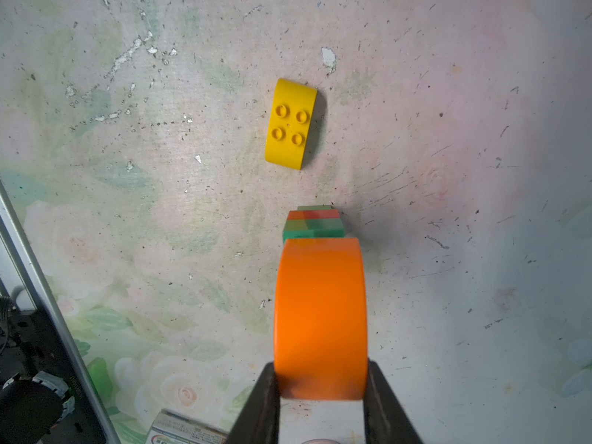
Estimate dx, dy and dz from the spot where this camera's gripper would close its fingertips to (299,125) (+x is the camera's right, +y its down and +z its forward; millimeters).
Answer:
(-4, -127, 115)

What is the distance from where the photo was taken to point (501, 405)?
0.312 meters

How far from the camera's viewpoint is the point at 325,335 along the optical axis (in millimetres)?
84

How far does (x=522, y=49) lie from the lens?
0.200 m

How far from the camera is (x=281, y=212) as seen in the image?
0.817 ft

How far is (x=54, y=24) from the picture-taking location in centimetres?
21.5

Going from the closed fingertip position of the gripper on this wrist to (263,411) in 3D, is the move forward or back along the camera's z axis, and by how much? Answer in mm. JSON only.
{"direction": "back", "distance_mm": 24}

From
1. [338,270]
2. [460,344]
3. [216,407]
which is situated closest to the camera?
[338,270]

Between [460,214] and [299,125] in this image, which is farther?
[460,214]

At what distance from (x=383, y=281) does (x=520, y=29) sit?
23.8 centimetres

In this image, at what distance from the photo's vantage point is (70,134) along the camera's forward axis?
23.8 centimetres

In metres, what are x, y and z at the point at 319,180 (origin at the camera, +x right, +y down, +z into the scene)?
(0.024, -0.037, 0.238)

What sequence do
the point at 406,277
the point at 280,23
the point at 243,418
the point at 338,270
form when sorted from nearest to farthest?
the point at 243,418 < the point at 338,270 < the point at 280,23 < the point at 406,277

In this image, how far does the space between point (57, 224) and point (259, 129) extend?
218 millimetres

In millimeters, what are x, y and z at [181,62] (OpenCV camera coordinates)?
(-93, -122, 218)

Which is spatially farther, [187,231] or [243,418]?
[187,231]

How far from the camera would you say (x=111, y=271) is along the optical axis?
0.905 ft

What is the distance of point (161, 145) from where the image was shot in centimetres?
23.7

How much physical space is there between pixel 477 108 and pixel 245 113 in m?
0.205

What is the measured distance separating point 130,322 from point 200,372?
9.8 cm

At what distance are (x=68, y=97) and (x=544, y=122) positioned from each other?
41.9cm

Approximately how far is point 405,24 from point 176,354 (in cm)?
38.8

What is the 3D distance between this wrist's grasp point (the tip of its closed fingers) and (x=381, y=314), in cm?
21.1

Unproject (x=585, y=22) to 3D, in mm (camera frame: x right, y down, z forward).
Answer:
(238, -154, 192)

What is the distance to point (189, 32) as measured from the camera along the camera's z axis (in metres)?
0.211

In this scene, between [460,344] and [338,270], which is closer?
[338,270]

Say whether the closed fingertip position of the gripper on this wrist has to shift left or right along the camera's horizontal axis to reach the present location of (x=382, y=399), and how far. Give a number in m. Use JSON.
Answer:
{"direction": "right", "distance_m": 0.017}
